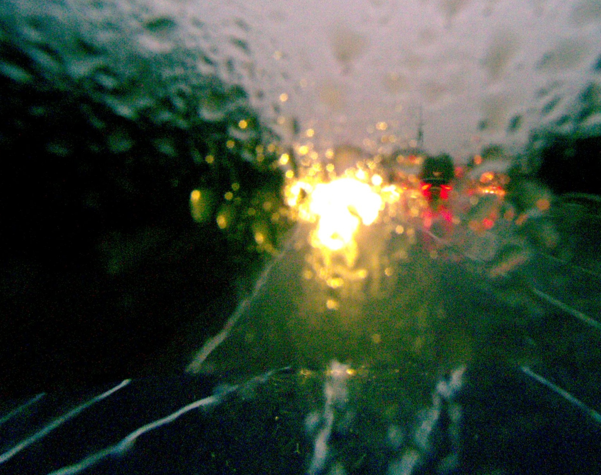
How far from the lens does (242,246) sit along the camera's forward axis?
403 inches

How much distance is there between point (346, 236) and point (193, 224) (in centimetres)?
888

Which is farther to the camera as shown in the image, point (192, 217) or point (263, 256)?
point (192, 217)

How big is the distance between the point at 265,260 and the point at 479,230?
6.69 m

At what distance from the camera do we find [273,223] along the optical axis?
15289mm

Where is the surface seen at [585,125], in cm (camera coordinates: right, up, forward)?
(2032, 785, 2286)

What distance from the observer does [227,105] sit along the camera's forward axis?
4581 centimetres

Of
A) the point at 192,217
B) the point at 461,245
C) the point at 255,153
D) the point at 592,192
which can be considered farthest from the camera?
the point at 255,153

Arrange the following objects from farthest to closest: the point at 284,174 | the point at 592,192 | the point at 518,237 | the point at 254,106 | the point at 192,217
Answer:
the point at 254,106, the point at 284,174, the point at 592,192, the point at 192,217, the point at 518,237

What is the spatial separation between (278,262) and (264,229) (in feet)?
18.8

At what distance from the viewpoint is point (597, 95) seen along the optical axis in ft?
73.3

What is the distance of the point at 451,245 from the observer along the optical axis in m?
8.61

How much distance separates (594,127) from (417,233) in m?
22.2

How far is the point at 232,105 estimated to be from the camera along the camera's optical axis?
156 ft

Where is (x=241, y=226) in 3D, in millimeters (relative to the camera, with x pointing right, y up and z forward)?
(-2557, 535, 16220)

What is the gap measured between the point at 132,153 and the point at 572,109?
28.5m

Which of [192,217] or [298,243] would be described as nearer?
[298,243]

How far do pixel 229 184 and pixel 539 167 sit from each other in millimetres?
30740

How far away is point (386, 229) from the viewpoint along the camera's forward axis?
465 inches

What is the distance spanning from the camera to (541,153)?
1254 inches

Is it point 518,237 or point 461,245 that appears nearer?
point 461,245

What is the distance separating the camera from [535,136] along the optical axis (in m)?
32.8

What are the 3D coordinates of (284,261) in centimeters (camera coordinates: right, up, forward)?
(-35, -50, 818)
